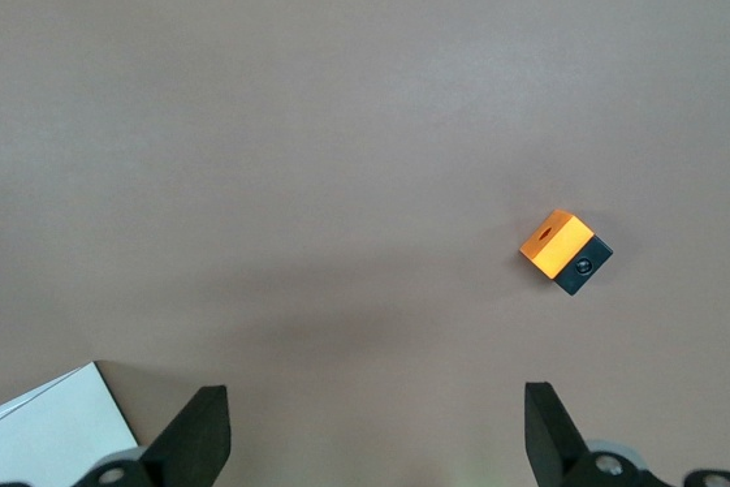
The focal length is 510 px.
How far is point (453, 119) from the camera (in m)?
0.626
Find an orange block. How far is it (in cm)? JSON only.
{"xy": [561, 235], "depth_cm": 56.8}
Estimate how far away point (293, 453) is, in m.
0.681
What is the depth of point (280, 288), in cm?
65.4
